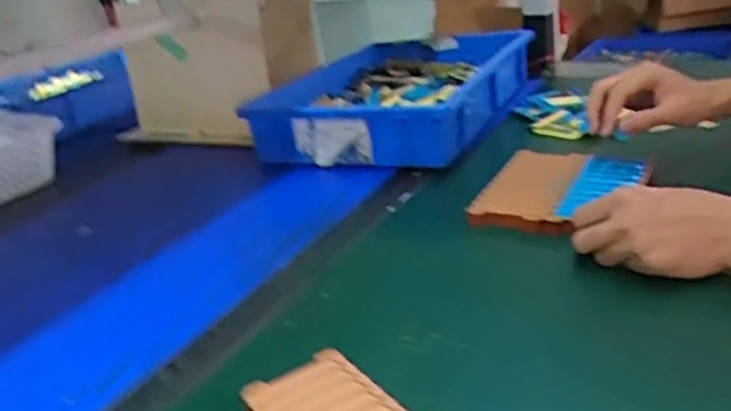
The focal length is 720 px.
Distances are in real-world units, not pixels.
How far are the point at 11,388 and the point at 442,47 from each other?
0.79 meters

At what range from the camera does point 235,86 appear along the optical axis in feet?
3.23

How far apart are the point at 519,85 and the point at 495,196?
26.6 cm

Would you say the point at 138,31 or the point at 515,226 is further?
the point at 138,31

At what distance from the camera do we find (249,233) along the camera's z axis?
2.722 feet

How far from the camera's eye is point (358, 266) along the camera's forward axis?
2.417ft

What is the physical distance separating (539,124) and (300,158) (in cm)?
32.4

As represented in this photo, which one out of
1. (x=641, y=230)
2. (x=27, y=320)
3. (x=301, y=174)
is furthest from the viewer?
(x=301, y=174)

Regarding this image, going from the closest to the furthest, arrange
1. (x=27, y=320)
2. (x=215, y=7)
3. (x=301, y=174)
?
(x=27, y=320), (x=301, y=174), (x=215, y=7)

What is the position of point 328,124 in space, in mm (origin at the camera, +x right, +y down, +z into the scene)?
(-43, -94, 832)

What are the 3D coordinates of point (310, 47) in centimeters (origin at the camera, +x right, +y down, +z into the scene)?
(-8.6, -24.6, 112.0)

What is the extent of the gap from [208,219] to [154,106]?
0.963 ft

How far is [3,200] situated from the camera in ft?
2.99

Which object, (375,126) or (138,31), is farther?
(138,31)

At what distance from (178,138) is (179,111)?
0.04 m

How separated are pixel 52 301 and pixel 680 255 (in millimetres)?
623

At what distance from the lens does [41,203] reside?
3.120ft

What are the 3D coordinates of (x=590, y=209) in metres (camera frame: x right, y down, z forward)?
(0.185, 0.003, 0.591)

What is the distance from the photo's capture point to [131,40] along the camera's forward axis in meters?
1.02

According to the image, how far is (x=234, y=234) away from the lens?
0.83 metres

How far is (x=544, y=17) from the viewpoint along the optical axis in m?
1.17

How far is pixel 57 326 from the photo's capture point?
75.8 centimetres
